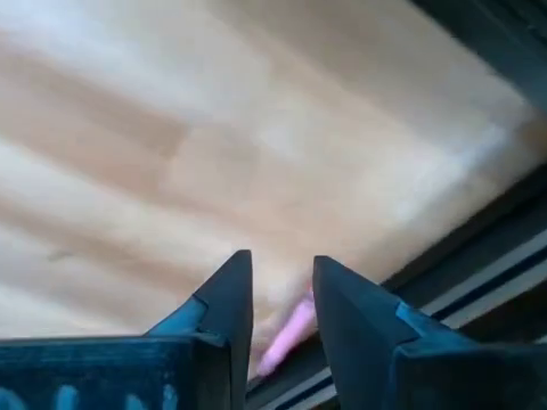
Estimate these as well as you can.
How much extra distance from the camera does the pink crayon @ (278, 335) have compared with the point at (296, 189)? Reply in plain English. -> About 57 millimetres further away.
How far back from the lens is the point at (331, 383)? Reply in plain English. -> I'd say 180 millimetres.
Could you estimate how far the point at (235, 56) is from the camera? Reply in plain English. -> About 97 millimetres.
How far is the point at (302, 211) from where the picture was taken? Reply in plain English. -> Looks like 133 millimetres.
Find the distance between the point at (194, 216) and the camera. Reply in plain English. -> About 135 millimetres.
